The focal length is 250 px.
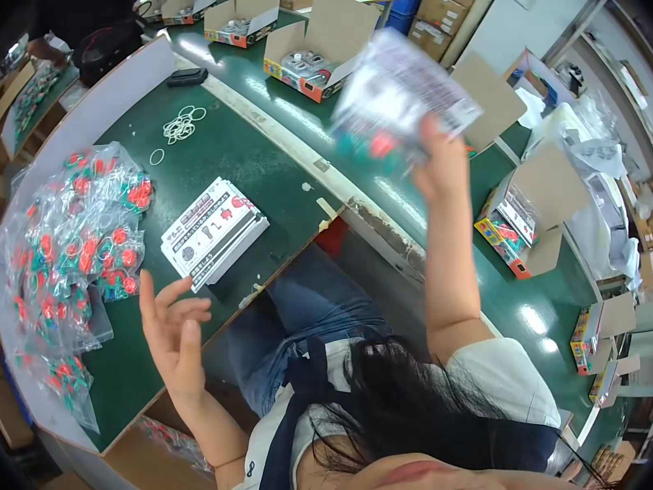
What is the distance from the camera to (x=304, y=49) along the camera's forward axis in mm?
476

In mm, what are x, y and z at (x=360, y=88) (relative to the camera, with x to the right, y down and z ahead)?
(28, -130, 179)

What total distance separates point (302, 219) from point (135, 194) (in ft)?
1.05

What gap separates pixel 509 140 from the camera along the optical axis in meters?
0.51

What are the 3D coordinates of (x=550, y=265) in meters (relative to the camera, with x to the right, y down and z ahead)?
(0.440, 0.042, 0.343)

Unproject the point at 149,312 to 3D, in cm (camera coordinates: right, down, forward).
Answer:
(-15.6, 5.9, 17.5)

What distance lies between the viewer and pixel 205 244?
31.0 cm

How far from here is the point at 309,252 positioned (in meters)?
0.60

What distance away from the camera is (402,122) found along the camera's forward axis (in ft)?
0.69

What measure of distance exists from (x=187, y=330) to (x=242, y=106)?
434 mm

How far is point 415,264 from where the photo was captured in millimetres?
402

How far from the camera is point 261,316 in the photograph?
65.6cm

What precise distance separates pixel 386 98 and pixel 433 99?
0.05m

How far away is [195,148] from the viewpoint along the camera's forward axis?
1.359 ft

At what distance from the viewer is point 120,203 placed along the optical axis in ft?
1.11
